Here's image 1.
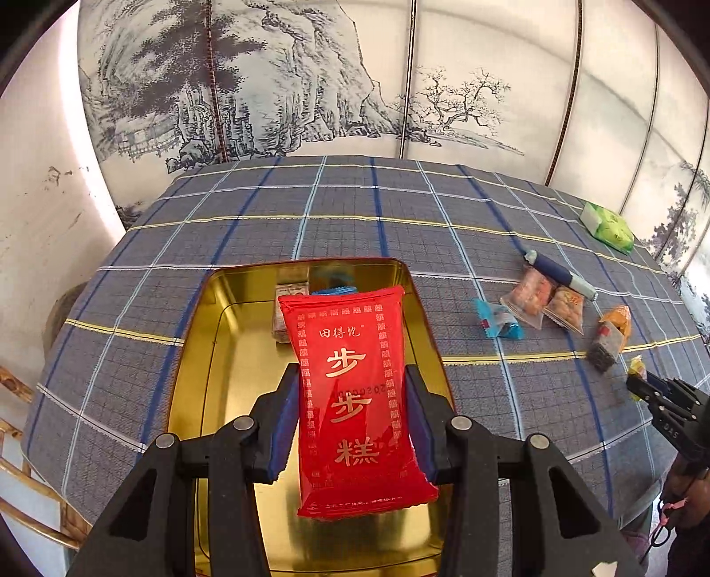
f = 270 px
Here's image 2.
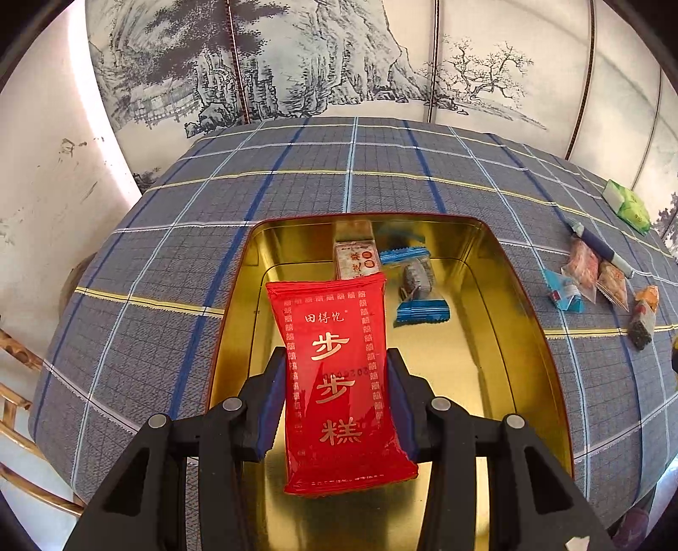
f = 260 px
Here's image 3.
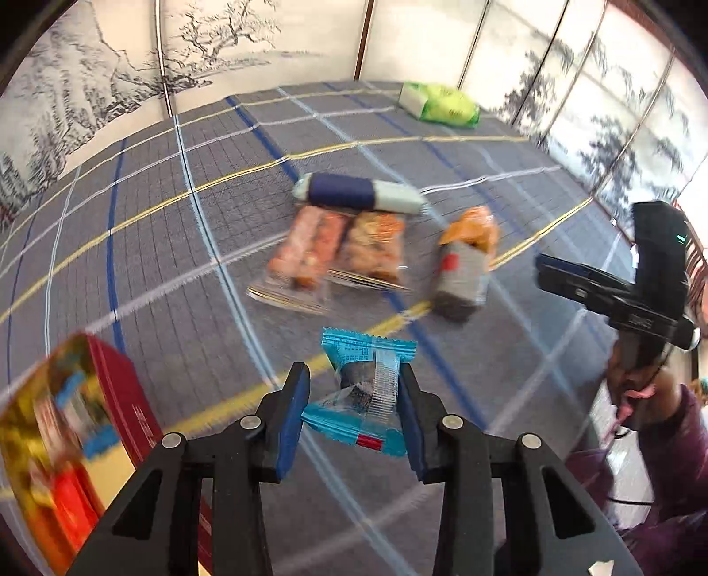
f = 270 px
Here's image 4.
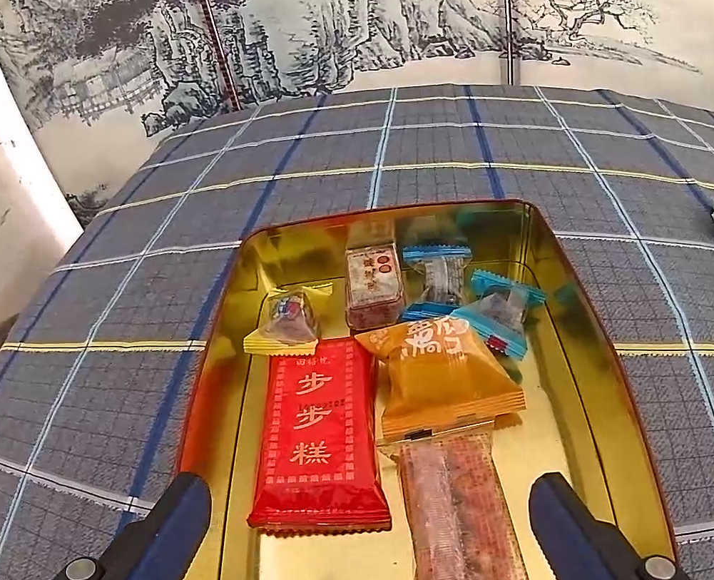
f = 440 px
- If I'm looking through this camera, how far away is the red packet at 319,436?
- 19.2 centimetres from the camera.
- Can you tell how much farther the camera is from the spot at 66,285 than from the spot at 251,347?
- by 13.7 centimetres
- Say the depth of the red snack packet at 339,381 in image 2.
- 10.9 centimetres.
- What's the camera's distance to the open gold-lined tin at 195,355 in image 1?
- 18.3 centimetres or so.
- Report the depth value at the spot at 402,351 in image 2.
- Looks like 16.9 centimetres.
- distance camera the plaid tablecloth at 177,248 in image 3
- Close to 20.1 centimetres.
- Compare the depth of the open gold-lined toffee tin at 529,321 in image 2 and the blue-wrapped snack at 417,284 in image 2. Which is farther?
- The blue-wrapped snack is farther.
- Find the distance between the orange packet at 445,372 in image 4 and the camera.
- The camera is 19.1 centimetres from the orange packet at 445,372 in image 4.
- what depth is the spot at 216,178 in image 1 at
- Roughly 49.0 centimetres from the viewpoint.
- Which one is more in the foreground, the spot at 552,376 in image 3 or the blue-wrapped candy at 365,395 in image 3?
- The blue-wrapped candy at 365,395 in image 3 is closer.
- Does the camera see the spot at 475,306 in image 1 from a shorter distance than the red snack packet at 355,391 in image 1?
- nope
